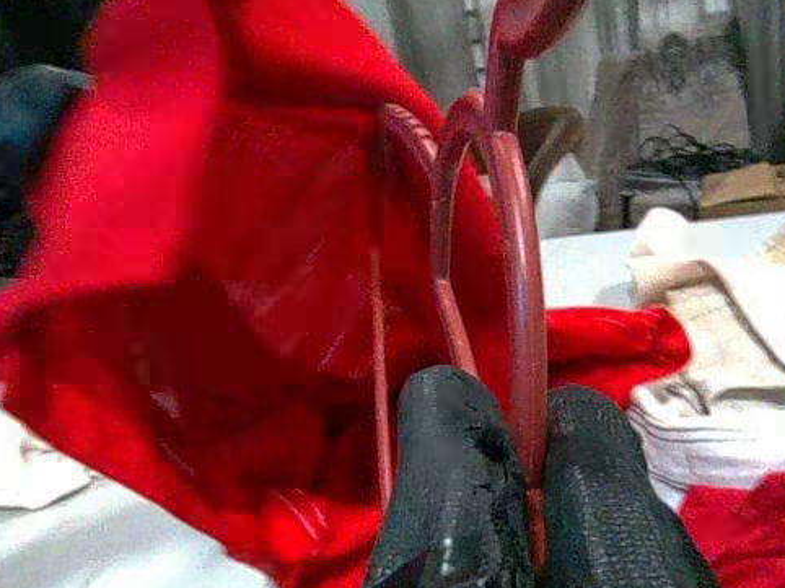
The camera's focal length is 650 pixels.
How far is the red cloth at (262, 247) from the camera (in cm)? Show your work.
Physical span: about 15.9 cm
Edges: (140, 493), (369, 32)
Span in the image = sqrt((369 - 140)^2 + (493 - 32)^2) = 515 px
Depth = focal length * physical span / span in the image = 650 * 15.9 / 515 = 20.1 cm
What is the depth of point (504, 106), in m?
0.09
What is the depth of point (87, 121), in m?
0.19
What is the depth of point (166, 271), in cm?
15.3
